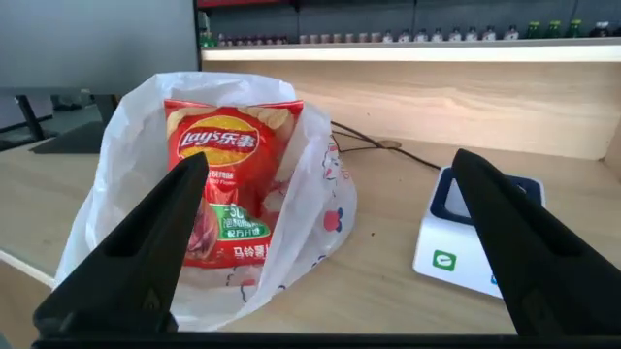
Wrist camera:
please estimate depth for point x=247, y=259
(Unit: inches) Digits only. 11.7
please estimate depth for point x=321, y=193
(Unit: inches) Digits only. 12.3
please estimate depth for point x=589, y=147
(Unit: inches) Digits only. 18.2
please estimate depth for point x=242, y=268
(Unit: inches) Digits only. 11.7
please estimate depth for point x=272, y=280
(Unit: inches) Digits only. 10.2
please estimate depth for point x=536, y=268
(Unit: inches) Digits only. 3.0
